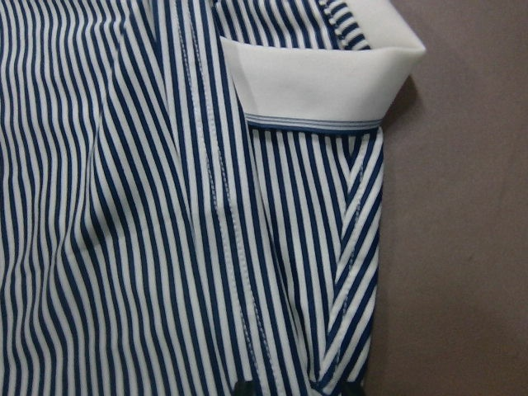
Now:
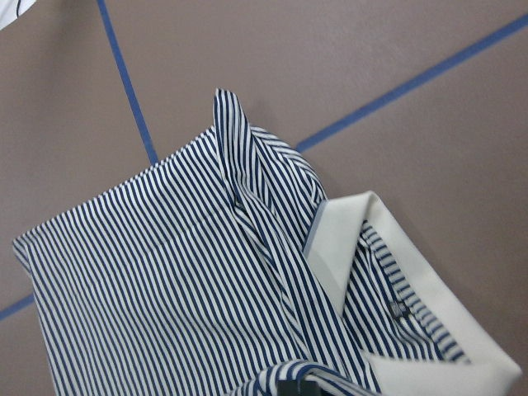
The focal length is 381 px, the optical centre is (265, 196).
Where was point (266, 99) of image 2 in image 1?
out of view
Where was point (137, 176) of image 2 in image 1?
out of view
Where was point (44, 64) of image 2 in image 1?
out of view
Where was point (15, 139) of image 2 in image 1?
out of view
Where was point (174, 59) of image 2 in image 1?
out of view
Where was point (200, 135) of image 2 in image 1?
out of view
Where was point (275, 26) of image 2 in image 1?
out of view
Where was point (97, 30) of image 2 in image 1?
out of view
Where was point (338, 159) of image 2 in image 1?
out of view
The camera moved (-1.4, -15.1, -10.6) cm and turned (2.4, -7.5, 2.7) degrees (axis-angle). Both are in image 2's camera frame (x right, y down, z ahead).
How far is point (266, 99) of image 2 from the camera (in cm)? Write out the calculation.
Match in image 1: out of view, so can't triangulate
Depth ≈ 37.1 cm
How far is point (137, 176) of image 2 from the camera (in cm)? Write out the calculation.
Match in image 1: out of view, so can't triangulate
Depth ≈ 39.4 cm
